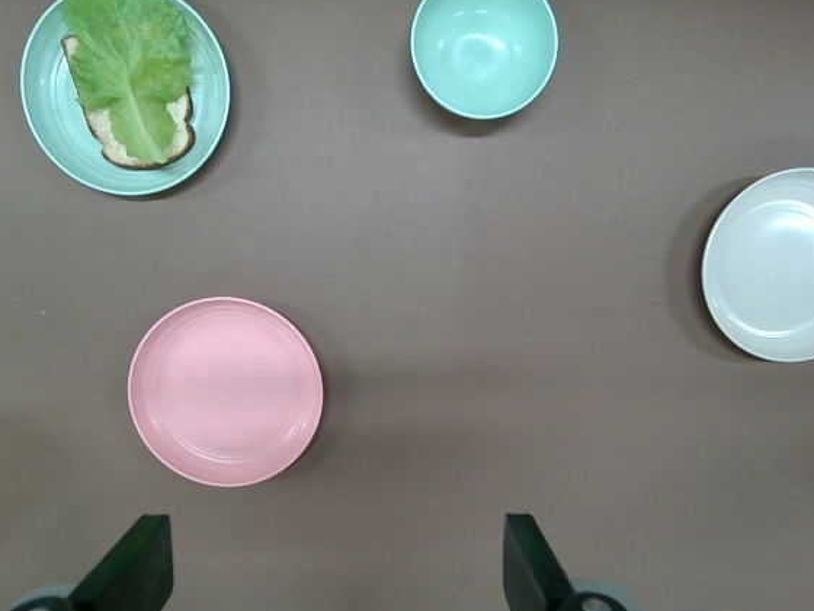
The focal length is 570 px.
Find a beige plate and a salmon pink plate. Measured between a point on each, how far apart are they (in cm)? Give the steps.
Beige plate: pixel (779, 262), depth ≈ 58.3 cm
Salmon pink plate: pixel (226, 390), depth ≈ 59.6 cm
Gap across the image ≈ 59.6 cm
Depth gap = 59.6 − 58.3 = 1.3 cm
Distance = √(gap across the image² + depth gap²) = √(59.6² + 1.3²) = 59.6 cm
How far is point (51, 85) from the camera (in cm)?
54.8
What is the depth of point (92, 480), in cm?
60.9
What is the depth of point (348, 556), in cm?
62.3
